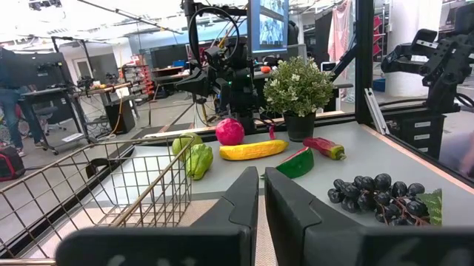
After rotating this photo by 360 degrees, is the red pepper seen at 331,150 to the left or right of the yellow fruit seen at 246,151?
Right
If something were placed exactly halfway between the red pepper seen at 331,150 and the yellow fruit seen at 246,151, would it appear to the right of the red pepper seen at 331,150?
No
